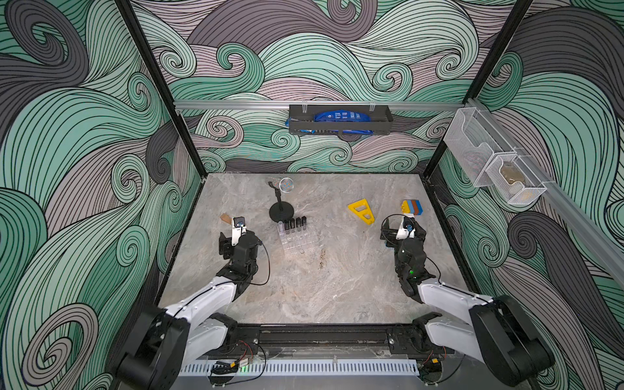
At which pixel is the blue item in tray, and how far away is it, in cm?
(336, 116), 94.5 cm
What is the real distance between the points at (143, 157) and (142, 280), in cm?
42.6
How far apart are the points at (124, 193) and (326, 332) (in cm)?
77.9
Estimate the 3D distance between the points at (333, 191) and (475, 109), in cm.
65.3
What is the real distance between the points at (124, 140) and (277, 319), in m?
0.76
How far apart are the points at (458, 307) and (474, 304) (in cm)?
4.8
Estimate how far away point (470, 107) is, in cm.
90.8
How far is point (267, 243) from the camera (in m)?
0.97
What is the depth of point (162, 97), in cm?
92.6
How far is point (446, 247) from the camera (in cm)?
97.0
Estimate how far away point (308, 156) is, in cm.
120.6
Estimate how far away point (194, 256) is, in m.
0.93
